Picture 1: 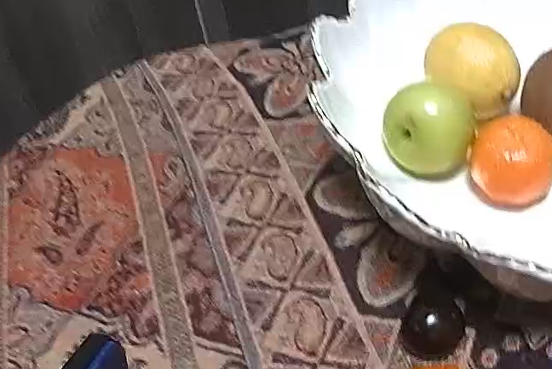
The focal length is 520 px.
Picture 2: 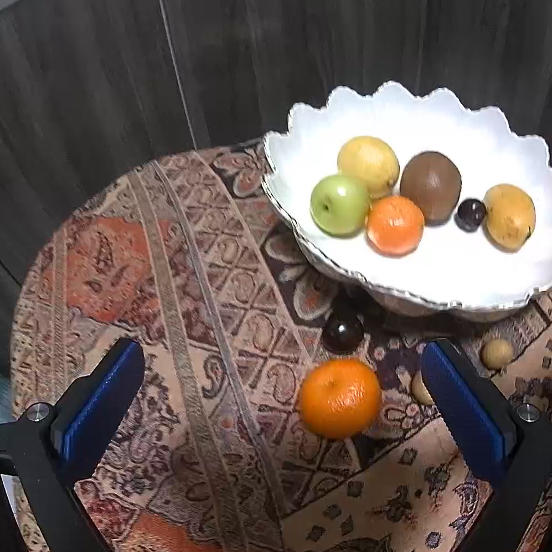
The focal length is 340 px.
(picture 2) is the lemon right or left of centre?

right

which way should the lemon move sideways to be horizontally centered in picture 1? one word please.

left

